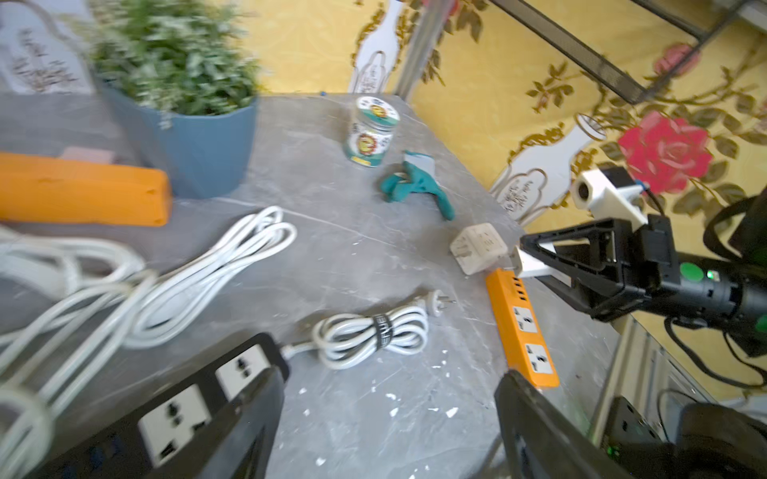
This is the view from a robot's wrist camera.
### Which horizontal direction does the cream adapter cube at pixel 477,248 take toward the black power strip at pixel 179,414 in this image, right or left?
Left.

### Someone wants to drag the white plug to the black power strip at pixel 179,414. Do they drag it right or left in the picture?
Left.

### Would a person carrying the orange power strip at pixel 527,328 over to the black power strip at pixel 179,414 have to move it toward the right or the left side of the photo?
Left.

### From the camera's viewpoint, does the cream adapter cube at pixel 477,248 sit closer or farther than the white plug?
Farther.

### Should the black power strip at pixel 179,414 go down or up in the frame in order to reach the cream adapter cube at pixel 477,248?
Up.

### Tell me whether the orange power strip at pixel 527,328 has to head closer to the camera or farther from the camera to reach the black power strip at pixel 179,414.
Closer.

